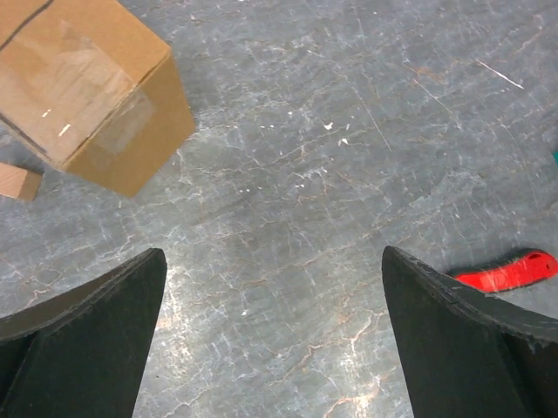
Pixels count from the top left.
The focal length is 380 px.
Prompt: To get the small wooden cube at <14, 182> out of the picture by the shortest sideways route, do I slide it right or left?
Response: left

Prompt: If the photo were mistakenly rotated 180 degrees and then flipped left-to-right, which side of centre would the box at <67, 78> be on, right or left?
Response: left

